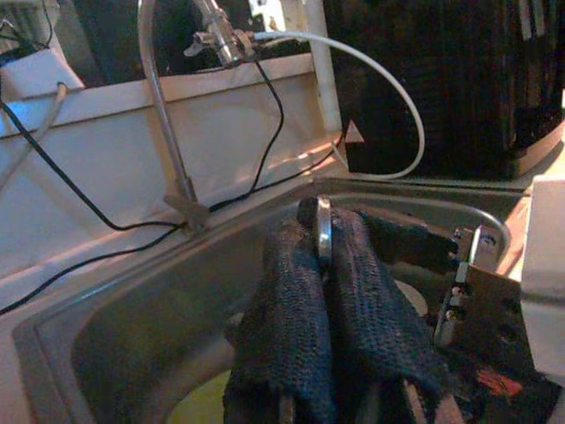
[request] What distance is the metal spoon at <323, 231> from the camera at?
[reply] 8.5 centimetres
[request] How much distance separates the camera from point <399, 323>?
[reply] 6.2 centimetres
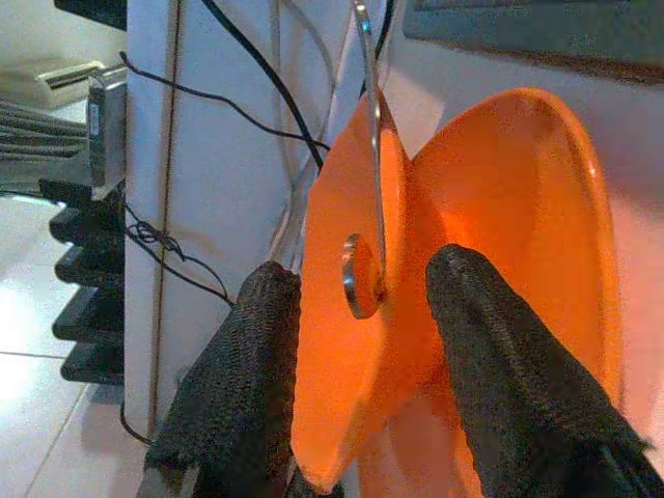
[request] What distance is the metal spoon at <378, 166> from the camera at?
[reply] 14.4 centimetres
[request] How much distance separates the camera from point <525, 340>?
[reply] 6.8 centimetres
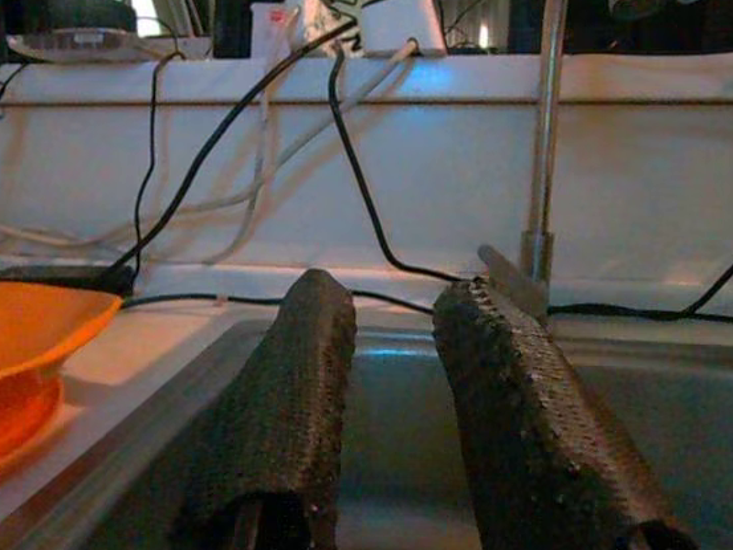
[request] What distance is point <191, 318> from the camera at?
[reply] 49.4 centimetres
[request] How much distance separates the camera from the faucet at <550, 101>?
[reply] 41.2 centimetres
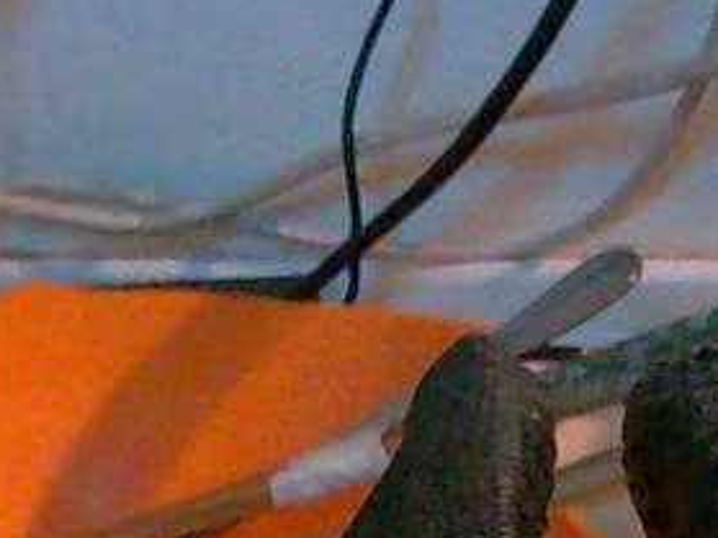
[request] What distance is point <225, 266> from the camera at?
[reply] 40.3 centimetres
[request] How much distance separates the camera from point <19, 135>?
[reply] 42.5 centimetres
